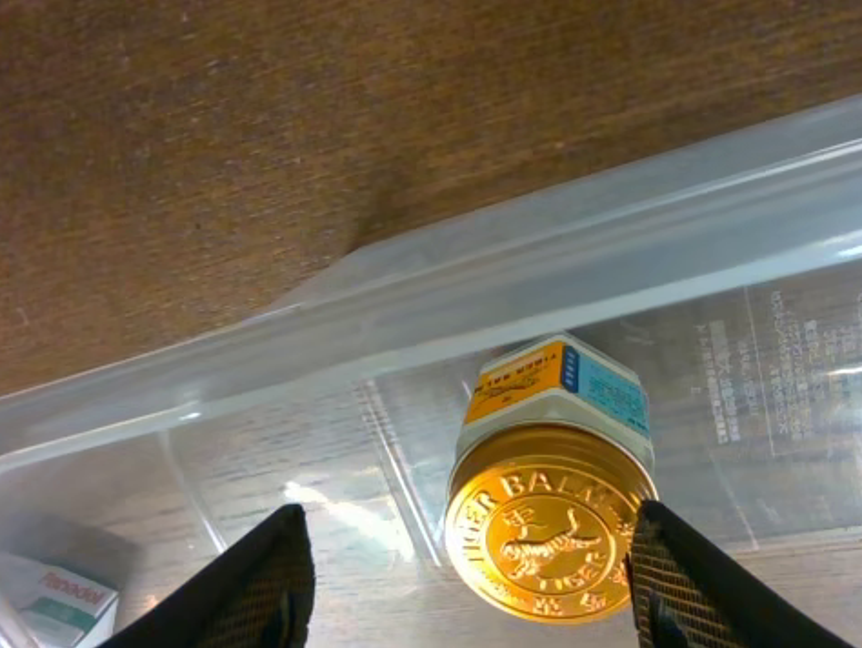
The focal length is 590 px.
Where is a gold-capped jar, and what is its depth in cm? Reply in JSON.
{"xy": [553, 468], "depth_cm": 10.3}
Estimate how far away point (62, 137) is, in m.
0.153
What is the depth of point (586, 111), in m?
0.131
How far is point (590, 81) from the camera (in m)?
0.129
